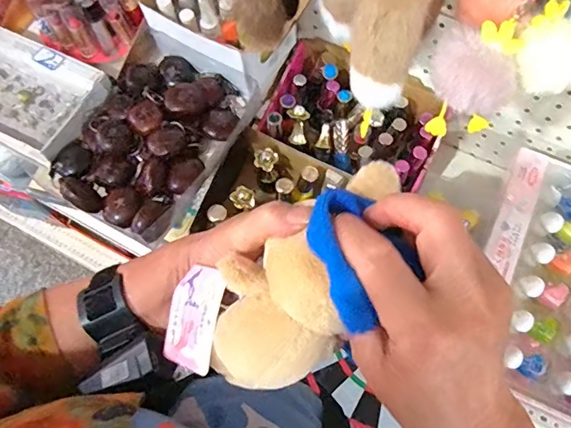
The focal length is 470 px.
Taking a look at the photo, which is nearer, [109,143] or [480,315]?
[480,315]

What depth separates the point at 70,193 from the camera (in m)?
0.522

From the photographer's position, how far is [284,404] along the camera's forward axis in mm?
392

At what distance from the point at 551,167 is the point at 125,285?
1.556ft

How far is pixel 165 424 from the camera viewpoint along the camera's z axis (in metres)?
0.282

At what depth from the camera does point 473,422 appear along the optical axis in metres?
0.223

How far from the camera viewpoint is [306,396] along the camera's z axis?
17.03 inches

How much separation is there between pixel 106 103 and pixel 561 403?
1.957 feet

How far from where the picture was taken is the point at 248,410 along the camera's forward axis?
362 millimetres

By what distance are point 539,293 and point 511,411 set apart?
0.962 feet

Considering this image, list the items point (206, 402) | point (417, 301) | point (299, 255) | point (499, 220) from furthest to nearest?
point (499, 220), point (206, 402), point (299, 255), point (417, 301)

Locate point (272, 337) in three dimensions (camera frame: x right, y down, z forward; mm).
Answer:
(-7, 70, 266)

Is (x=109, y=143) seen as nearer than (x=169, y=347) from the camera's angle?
No

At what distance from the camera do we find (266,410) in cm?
36.9

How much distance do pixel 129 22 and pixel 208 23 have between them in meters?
0.131

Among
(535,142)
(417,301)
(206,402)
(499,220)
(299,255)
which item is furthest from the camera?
(535,142)

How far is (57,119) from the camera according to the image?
0.553 m

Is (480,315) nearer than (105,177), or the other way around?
(480,315)

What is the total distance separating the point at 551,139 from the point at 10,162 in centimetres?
78.1

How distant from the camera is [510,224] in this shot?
0.510 meters

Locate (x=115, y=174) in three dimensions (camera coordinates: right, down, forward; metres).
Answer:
(-0.188, -0.043, 0.533)

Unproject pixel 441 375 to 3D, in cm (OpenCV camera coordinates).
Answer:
(6.8, 7.1, 20.4)

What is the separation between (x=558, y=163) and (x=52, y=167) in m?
0.577
